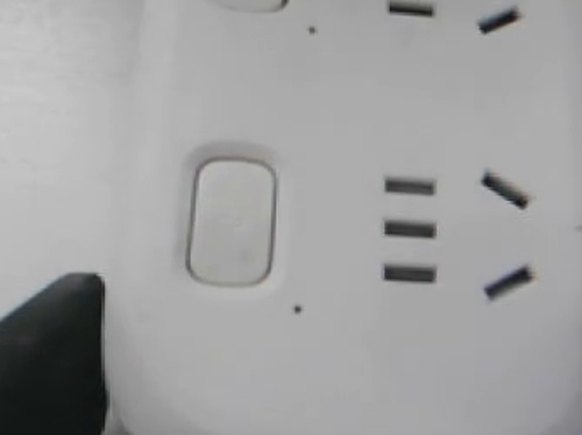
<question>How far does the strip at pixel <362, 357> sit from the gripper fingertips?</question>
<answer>0.01 meters</answer>
